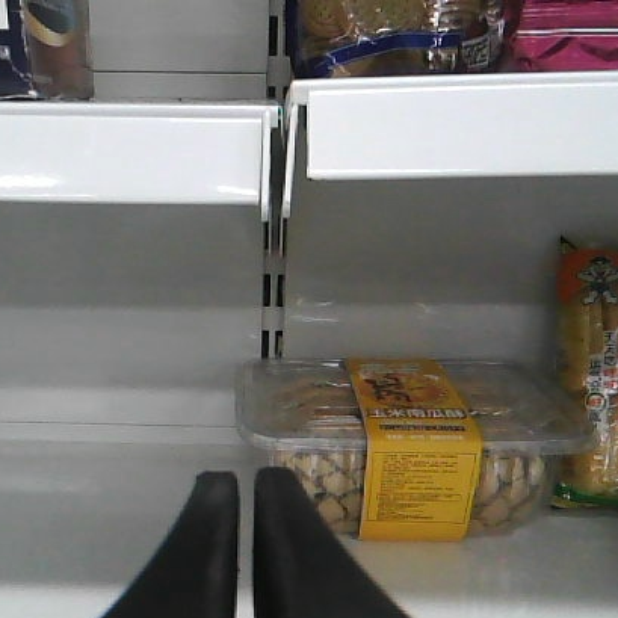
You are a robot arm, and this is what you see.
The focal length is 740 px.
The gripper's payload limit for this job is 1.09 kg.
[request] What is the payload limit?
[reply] 1.09 kg
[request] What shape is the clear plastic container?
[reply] Roughly rectangular with rounded corners
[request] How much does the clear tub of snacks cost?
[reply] I can't tell its price from the photo.
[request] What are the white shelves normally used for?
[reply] Holding and displaying goods
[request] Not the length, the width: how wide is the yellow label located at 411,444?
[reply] approximately 7.5 centimetres
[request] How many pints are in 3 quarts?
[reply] There are 6 pints in 3 quarts.
